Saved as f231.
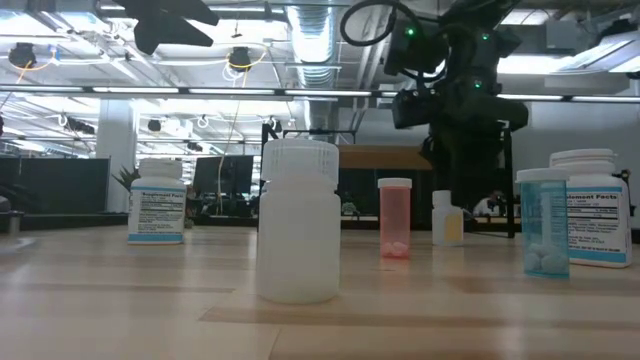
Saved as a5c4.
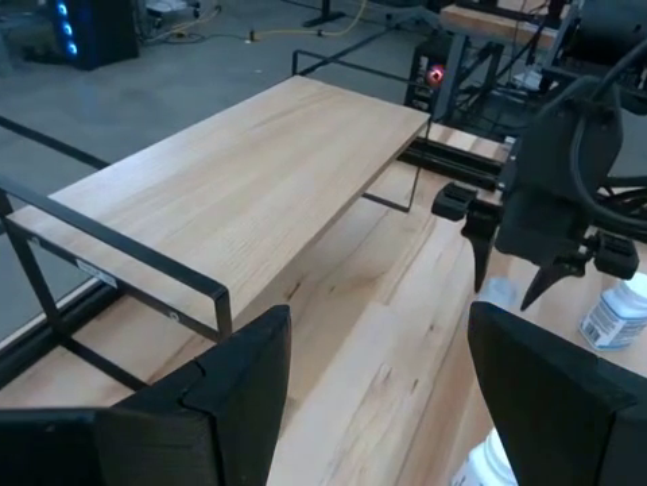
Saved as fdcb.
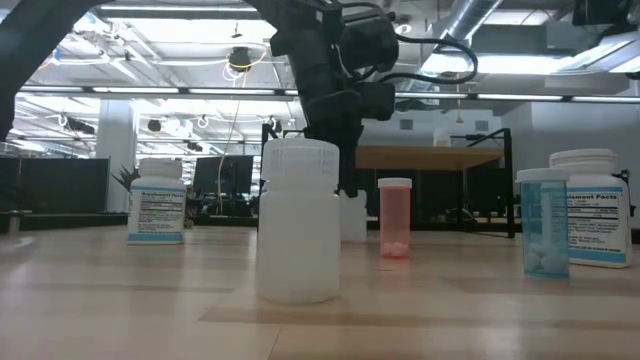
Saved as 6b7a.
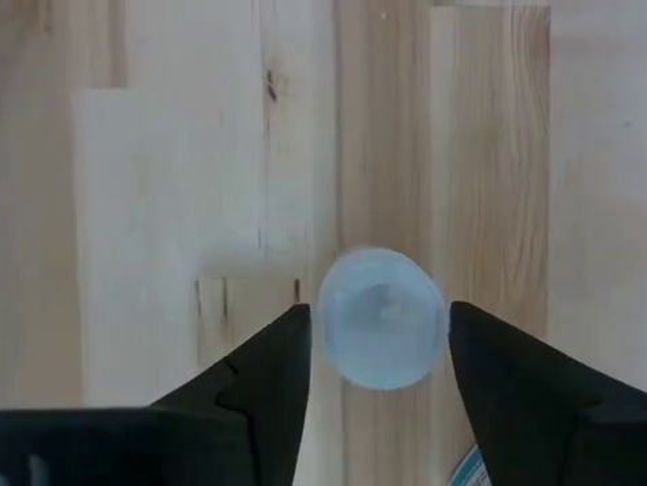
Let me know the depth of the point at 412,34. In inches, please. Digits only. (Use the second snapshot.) 171.7
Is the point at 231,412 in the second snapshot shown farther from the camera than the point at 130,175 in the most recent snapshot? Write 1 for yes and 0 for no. 0
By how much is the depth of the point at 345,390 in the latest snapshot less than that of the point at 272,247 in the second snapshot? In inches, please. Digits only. 6.3
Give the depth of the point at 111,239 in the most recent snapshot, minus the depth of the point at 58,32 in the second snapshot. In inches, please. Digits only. -120.8
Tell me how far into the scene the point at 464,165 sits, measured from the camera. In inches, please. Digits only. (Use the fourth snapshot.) 6.3
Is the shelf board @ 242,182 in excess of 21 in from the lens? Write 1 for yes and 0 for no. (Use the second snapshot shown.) 0
